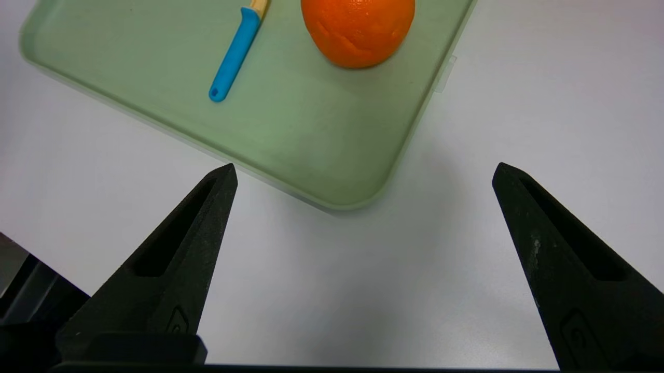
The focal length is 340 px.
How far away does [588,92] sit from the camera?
0.724 ft

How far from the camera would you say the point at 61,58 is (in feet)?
1.04

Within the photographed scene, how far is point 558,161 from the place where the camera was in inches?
8.47

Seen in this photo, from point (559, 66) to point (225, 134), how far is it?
0.25 meters

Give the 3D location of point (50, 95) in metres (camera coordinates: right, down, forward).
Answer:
(-0.266, -0.087, 0.311)

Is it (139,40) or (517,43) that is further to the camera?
(139,40)

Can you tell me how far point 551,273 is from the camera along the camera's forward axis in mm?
81

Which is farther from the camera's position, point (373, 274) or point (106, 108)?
point (106, 108)

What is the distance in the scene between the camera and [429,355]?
206 millimetres

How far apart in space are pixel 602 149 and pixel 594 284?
7.54 inches

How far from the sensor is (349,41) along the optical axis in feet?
0.67

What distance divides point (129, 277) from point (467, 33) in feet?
0.85

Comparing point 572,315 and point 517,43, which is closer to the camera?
point 572,315

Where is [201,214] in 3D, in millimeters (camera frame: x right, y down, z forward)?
(-37, 7, 94)

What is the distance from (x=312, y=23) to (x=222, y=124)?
0.11m

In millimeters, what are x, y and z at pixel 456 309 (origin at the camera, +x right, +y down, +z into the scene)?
(76, 75, 209)

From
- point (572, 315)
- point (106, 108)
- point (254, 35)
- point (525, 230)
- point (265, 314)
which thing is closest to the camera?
point (572, 315)

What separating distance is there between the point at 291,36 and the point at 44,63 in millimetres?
247

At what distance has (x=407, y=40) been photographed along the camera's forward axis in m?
0.25

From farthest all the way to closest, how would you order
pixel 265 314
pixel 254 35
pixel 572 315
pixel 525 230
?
pixel 254 35
pixel 265 314
pixel 525 230
pixel 572 315

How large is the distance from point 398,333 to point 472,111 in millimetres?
157

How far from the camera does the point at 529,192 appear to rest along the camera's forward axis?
0.313ft

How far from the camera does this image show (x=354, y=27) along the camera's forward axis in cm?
19.6
